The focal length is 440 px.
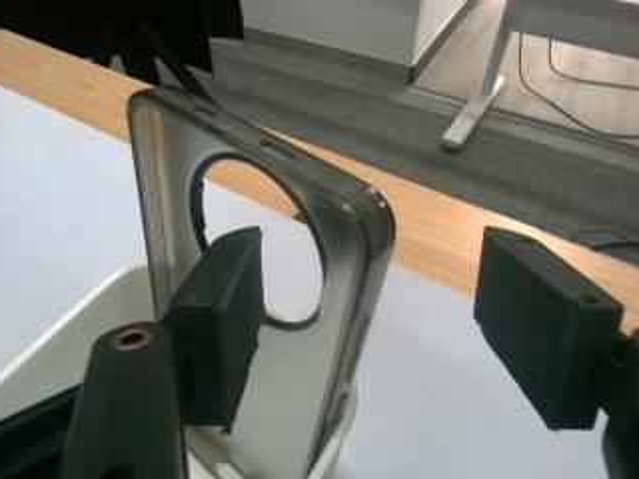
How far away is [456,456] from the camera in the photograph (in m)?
0.201

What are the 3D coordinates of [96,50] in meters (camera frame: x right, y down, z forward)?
(-0.710, -0.603, 1.395)

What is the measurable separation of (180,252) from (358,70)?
1674 mm

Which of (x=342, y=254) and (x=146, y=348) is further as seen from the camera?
(x=342, y=254)

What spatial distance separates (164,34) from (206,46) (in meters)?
0.157

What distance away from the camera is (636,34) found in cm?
122.7

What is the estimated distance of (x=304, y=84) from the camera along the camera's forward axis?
1.620 m

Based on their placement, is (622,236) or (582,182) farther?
(582,182)

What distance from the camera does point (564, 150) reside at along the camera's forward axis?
4.496 feet

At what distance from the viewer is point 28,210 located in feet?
1.029

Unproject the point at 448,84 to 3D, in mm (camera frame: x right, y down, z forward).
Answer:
(489, -587, 1628)

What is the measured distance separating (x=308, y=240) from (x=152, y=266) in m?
0.157

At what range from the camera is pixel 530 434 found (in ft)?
0.681

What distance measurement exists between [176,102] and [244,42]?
1920 millimetres

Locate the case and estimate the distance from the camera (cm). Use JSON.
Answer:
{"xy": [308, 390], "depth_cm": 12.7}

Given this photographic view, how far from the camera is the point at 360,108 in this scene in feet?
4.982

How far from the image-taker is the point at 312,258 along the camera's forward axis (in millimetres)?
285

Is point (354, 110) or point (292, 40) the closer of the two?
point (354, 110)
